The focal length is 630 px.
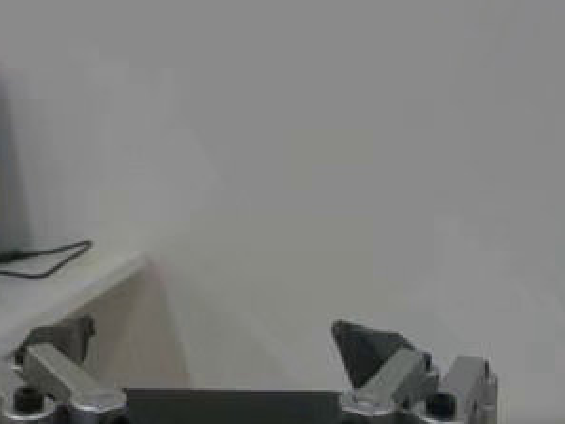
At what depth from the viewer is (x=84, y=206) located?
2.406 ft

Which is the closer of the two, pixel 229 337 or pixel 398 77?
pixel 398 77

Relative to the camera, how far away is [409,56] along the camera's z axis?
657 mm

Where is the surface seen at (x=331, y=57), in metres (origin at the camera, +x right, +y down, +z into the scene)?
(0.050, -0.163, 0.668)

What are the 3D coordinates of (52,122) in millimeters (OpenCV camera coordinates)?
(-280, -108, 726)

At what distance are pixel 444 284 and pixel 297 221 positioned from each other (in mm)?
163

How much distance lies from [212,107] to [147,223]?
15.6 centimetres

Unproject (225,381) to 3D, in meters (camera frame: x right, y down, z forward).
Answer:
(-0.069, 0.196, 0.735)

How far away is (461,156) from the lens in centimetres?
66.3

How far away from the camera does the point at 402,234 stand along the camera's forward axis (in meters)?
0.681

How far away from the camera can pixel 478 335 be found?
685 millimetres

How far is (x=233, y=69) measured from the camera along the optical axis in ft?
2.247

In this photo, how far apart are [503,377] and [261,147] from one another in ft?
1.129

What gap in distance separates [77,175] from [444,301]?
437 millimetres

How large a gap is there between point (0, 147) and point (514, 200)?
0.591 meters

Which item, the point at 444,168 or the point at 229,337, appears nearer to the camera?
the point at 444,168

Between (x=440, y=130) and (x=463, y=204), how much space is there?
0.079 meters

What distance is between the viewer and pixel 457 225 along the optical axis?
0.672m

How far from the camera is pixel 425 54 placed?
0.654m

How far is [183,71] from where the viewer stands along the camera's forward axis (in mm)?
694

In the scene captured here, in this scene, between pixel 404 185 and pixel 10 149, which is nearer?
pixel 404 185
